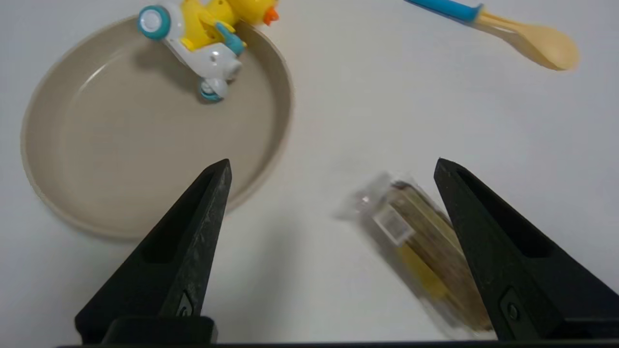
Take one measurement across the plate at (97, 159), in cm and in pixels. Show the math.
Actual span ~ 22.0 cm
Edge pixels: (25, 114), (284, 144)
Span in pixels = sqrt((284 - 25)**2 + (144 - 114)**2) = 261 px
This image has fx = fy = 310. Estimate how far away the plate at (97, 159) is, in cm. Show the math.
Distance from the camera = focal length * actual span / span in pixels = 310 * 22.0 / 261 = 26.1 cm
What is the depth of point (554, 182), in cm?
25.1
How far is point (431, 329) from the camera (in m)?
0.214
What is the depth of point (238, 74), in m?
0.296
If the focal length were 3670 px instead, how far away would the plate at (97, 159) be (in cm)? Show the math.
Distance from the camera = focal length * actual span / span in pixels = 3670 * 22.0 / 261 = 309.3 cm
